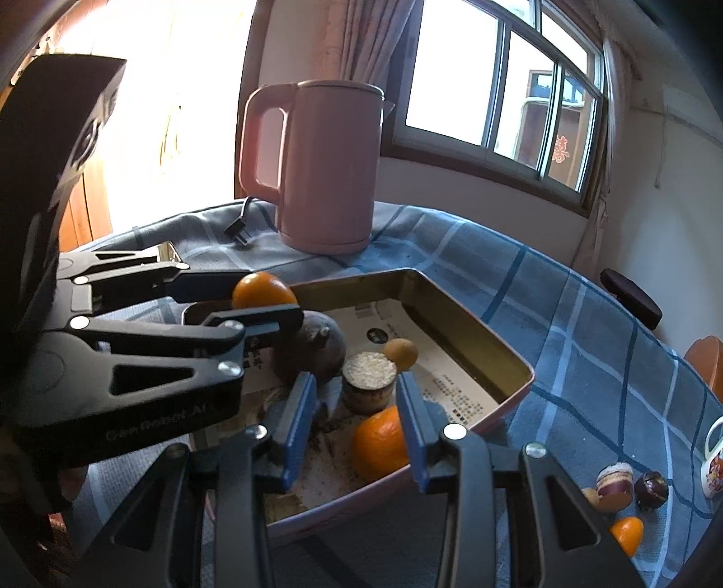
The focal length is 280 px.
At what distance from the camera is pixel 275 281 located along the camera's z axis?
0.146 meters

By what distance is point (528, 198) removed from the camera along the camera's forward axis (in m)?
1.319

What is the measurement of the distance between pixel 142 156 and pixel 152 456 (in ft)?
6.263

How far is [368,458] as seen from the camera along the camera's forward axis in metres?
0.114

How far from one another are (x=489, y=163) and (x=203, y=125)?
140.1 centimetres

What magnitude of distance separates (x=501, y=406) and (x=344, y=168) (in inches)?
11.89

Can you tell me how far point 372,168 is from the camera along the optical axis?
329 millimetres

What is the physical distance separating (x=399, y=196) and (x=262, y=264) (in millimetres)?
988

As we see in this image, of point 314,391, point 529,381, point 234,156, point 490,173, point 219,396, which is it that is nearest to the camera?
point 219,396

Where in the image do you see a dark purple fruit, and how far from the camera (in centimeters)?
(312,351), 15.5 centimeters

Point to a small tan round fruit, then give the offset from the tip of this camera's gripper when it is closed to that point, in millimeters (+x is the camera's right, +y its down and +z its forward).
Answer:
(401,353), offset (33, -5, 64)

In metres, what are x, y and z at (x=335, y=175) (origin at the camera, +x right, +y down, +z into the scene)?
(-0.022, -0.164, 0.311)

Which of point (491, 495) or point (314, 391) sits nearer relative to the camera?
point (491, 495)

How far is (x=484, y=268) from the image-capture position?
0.328 m

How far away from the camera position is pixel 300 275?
296 mm

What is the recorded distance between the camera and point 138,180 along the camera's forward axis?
4.020 ft

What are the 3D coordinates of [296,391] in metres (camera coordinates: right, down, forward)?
(-0.022, 0.031, 0.101)

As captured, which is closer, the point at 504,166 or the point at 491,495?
the point at 491,495

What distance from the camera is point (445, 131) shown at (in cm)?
108.3
